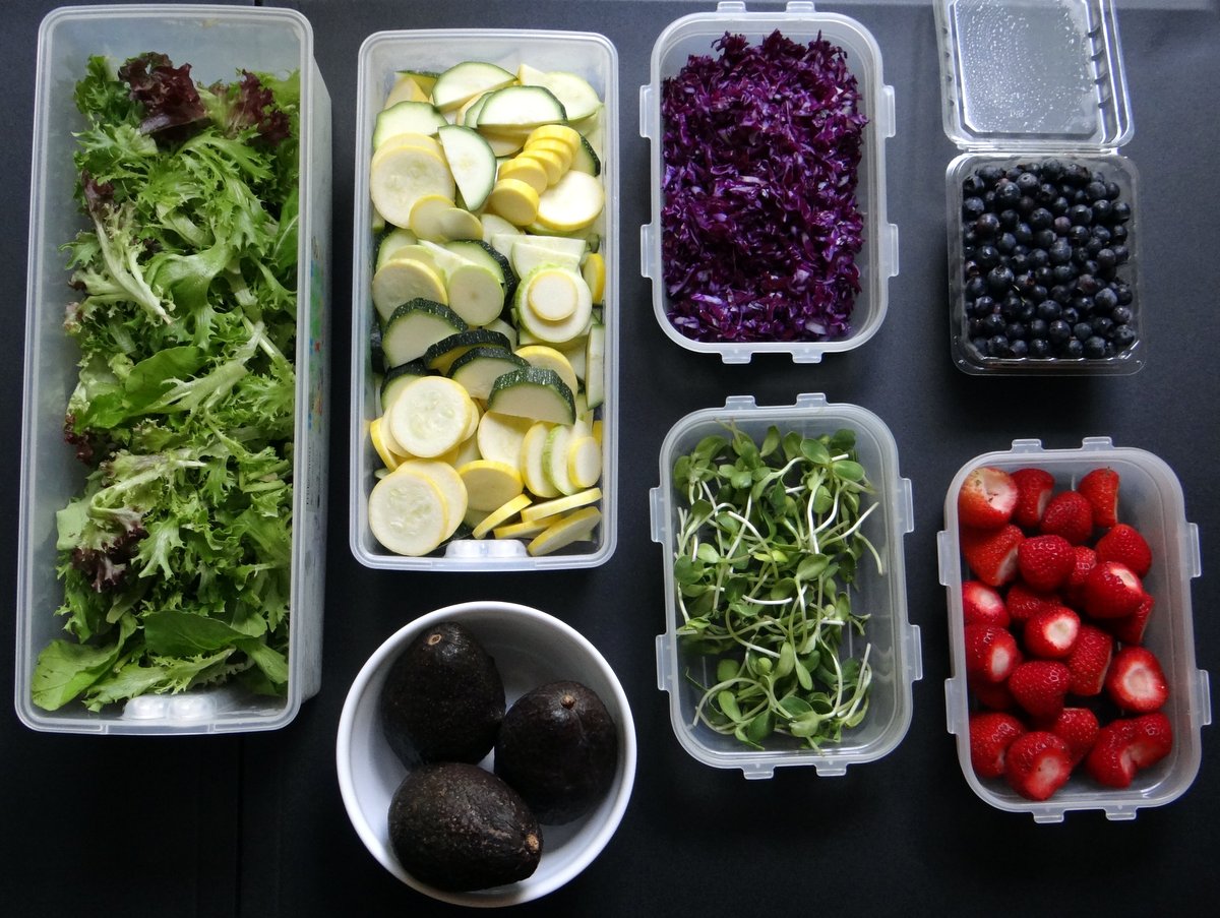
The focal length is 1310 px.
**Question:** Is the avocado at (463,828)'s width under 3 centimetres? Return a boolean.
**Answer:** False

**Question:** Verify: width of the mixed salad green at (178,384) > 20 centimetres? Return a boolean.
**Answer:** False

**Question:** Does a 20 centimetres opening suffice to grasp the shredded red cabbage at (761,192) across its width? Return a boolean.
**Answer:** True

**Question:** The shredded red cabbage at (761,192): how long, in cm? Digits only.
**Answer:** 19.7

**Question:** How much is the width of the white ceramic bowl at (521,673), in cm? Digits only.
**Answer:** 17.5

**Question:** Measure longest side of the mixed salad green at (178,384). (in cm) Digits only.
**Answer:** 37.0

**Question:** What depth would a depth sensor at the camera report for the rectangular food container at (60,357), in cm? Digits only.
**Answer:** 79.8

